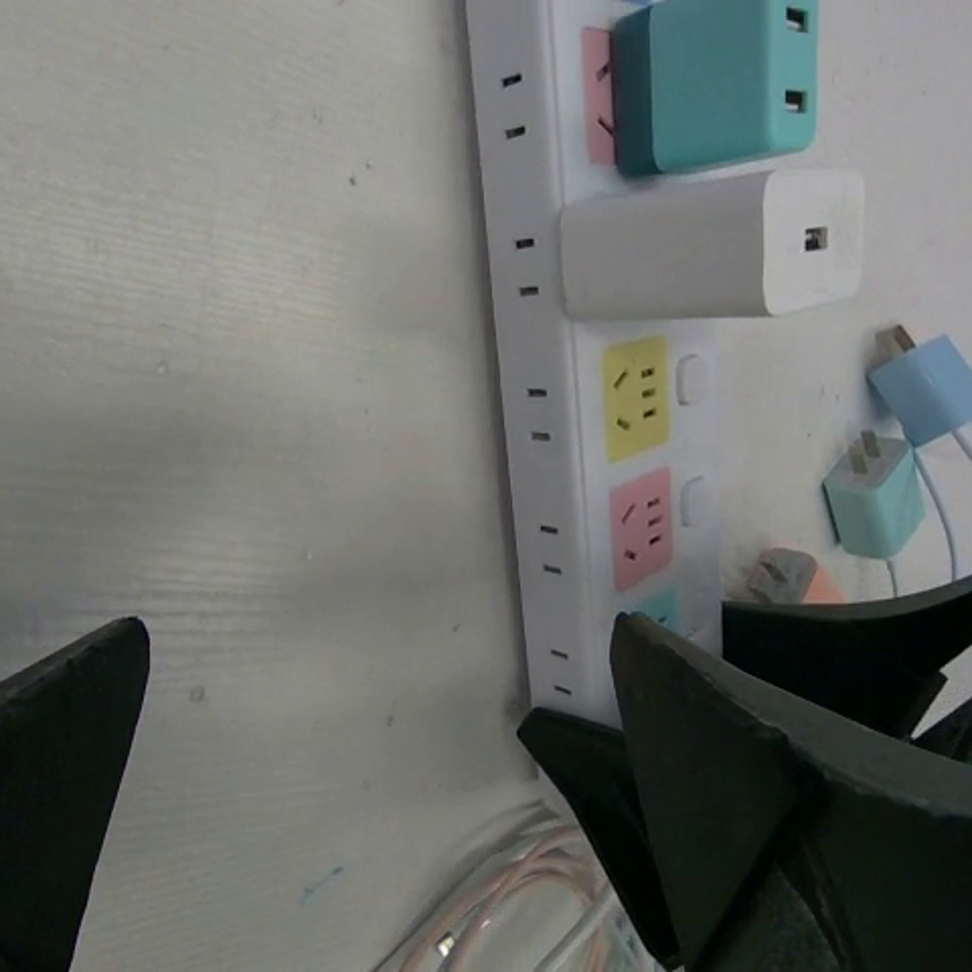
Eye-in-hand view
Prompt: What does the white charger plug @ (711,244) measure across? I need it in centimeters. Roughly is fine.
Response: I'd estimate 3 centimeters.

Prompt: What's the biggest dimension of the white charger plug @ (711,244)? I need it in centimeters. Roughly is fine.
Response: Probably 7 centimeters.

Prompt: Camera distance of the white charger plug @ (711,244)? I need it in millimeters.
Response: Maybe 178 millimeters.

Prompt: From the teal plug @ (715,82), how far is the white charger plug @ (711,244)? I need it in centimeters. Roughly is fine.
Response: Best guess: 5 centimeters.

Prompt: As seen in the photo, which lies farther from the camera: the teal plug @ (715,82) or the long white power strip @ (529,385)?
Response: The long white power strip, by depth.

